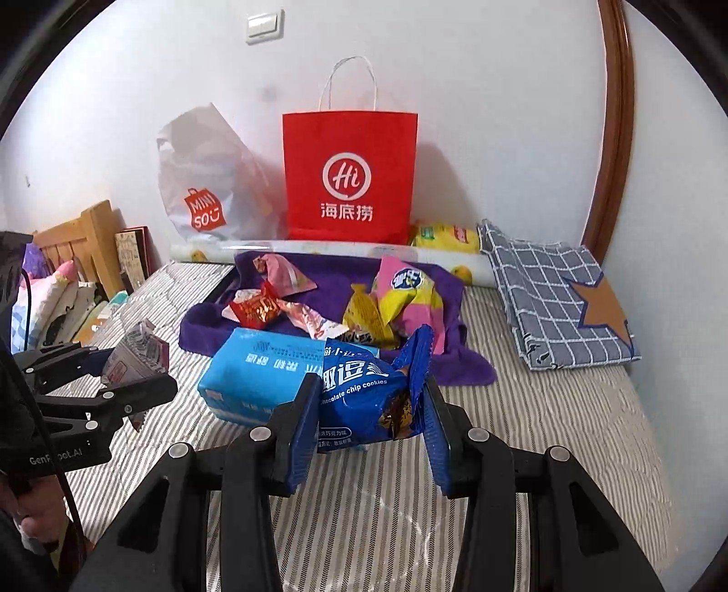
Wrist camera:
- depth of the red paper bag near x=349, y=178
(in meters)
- 0.431m from the camera.
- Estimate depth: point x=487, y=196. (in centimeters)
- Maybe 53.2cm.
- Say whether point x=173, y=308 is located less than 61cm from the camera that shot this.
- Yep
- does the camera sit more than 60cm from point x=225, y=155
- Nope
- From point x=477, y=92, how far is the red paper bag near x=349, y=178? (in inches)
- Just about 13.0in.
